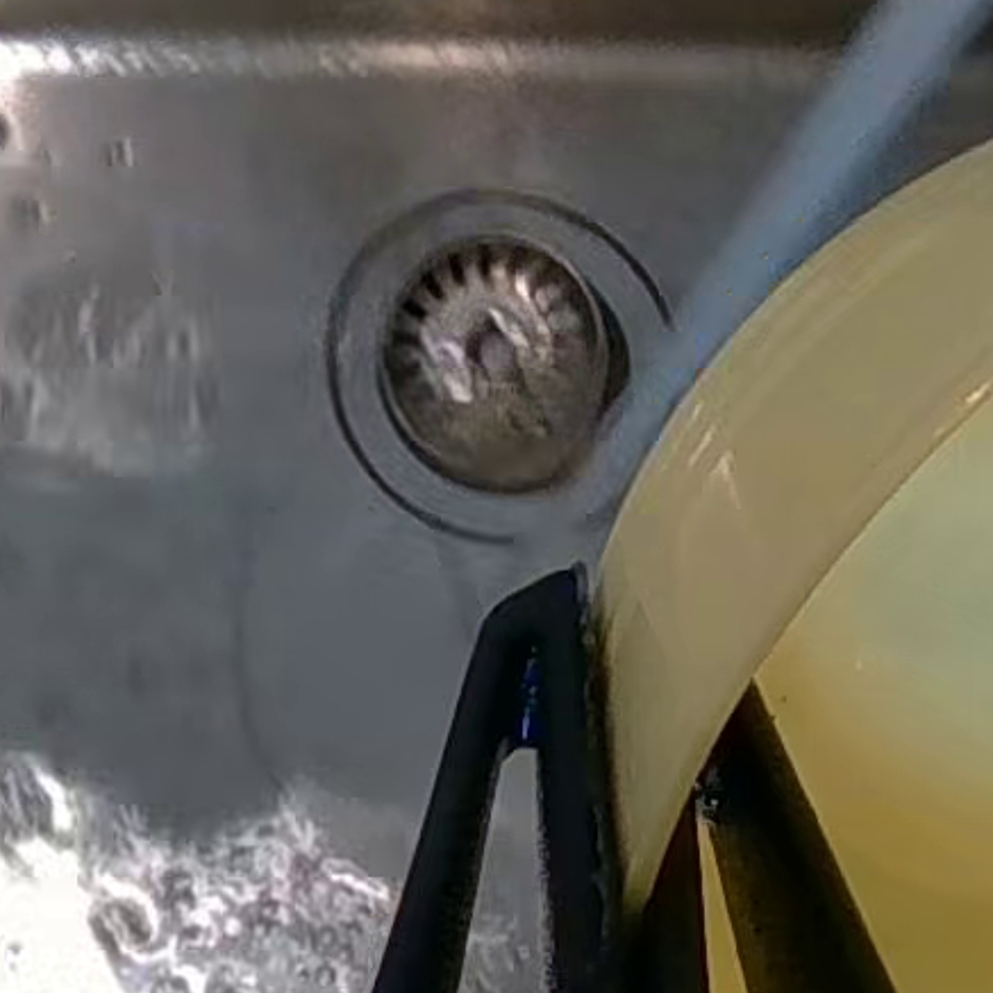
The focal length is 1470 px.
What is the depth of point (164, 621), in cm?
42.9
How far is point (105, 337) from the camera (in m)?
0.431
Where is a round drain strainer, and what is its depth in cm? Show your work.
Location: (496, 355)
Endpoints: (443, 474), (552, 256)
Span in the image = √((552 - 443)² + (474 - 256)²) = 244 px
True span ≈ 7.7 cm
Distance = focal length · true span / span in the image = 1470 · 7.7 / 244 = 46.4 cm
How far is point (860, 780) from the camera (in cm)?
16.7
